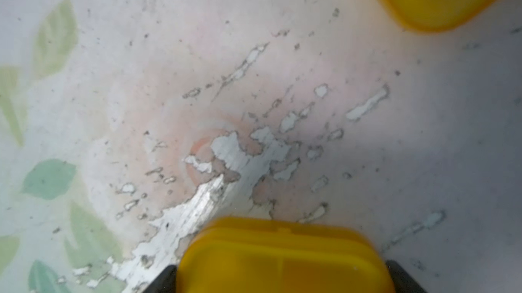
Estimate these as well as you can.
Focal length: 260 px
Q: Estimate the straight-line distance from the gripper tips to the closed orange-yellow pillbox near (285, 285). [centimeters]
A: 1.9 centimeters
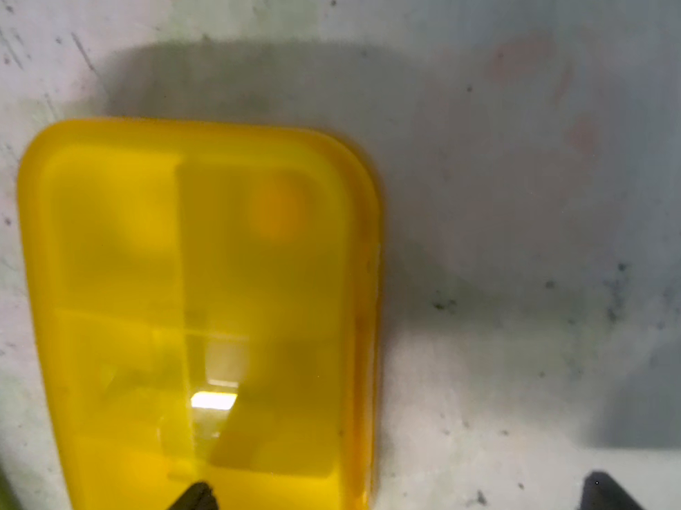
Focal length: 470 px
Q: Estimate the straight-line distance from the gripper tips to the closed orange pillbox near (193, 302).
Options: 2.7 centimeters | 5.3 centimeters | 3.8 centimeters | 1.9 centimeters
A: 5.3 centimeters
